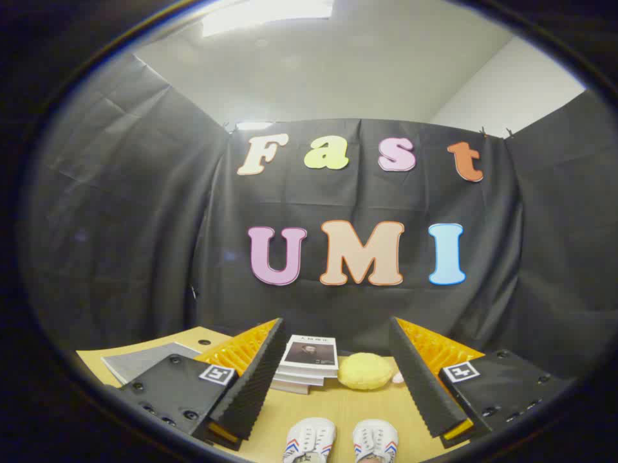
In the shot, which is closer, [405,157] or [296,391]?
[296,391]

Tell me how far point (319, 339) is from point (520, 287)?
94.2 centimetres

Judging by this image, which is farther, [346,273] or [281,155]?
[281,155]

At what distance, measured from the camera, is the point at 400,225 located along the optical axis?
886mm

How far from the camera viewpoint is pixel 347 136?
3.573ft

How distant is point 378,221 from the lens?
3.023ft

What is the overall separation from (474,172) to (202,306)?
65.87 inches

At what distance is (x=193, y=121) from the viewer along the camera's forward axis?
1.02 metres

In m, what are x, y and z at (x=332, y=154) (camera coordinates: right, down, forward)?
(0.116, -0.492, 1.091)

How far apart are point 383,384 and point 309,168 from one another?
3.707 ft

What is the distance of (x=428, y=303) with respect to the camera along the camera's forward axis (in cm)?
75.9

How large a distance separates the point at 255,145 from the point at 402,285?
127.4 centimetres

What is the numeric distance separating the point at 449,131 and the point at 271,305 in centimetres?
150.2

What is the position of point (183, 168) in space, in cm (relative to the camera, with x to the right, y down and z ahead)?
(-73.9, -41.4, 102.0)

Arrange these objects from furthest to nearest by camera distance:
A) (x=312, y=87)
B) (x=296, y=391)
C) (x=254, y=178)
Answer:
1. (x=312, y=87)
2. (x=254, y=178)
3. (x=296, y=391)

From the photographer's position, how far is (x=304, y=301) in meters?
0.92

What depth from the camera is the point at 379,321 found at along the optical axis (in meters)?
0.80

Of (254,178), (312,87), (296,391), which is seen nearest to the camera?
(296,391)

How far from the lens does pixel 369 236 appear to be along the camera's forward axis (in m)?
0.92

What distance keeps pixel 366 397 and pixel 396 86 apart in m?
2.88

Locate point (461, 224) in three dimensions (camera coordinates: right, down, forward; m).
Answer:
(0.696, -0.044, 0.789)

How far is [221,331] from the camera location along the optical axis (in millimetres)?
913
